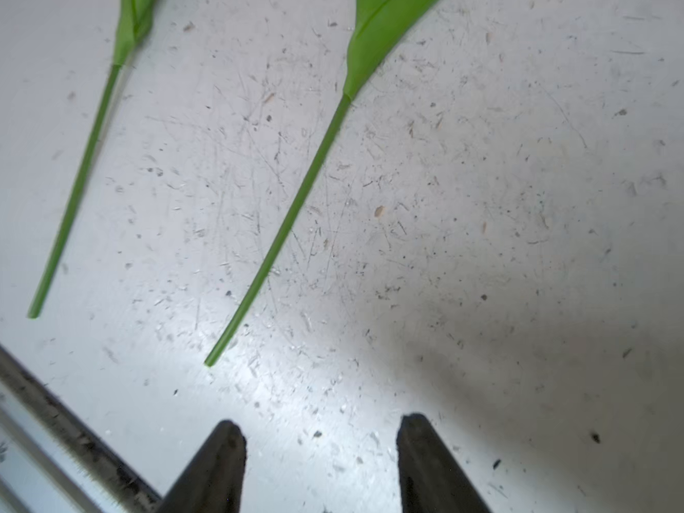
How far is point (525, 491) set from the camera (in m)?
0.181

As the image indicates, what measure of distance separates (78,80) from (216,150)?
0.120 metres

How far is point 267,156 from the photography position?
0.206 meters

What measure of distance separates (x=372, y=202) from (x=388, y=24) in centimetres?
9.6

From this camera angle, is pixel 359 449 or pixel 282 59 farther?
pixel 282 59

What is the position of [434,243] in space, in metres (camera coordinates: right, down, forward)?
(0.049, -0.007, 0.193)

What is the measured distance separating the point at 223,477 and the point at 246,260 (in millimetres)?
129

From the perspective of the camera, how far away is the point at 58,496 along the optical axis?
0.200 metres

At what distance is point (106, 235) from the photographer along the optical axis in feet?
0.698

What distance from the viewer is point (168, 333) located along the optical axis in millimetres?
204

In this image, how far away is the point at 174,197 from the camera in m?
0.210

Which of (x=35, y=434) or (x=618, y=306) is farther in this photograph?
(x=35, y=434)

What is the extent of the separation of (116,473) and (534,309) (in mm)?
254

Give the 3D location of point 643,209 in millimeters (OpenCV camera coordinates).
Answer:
(150, -22, 186)

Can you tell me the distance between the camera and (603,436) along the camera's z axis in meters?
0.180

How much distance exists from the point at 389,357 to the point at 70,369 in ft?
0.656

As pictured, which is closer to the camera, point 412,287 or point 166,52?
point 412,287

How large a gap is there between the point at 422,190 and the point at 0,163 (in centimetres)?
29.3

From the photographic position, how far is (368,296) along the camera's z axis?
0.194 m

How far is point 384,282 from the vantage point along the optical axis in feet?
0.637

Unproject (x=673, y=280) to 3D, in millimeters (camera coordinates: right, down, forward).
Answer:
(161, 10, 182)
